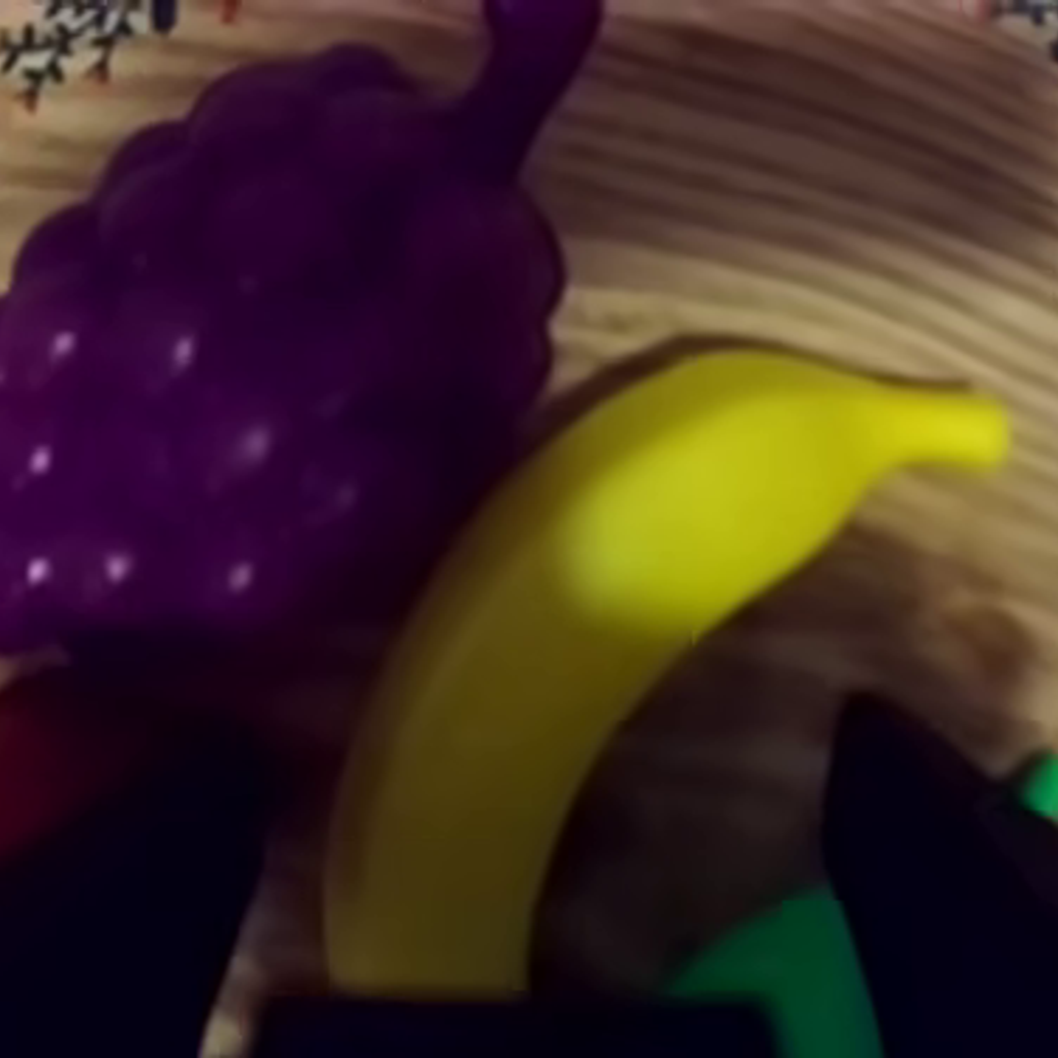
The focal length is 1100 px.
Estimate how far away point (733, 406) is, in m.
0.134
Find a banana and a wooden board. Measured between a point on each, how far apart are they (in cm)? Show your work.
Banana: at (704, 479), depth ≈ 13.2 cm
Wooden board: at (935, 192), depth ≈ 15.3 cm
Difference in the image plane ≈ 5.9 cm
Depth difference = 15.3 - 13.2 = 2.1 cm
Distance = √(difference in the image plane² + depth difference²) = √(5.9² + 2.1²) = 6.3 cm
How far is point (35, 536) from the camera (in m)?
0.122
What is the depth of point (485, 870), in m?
0.133
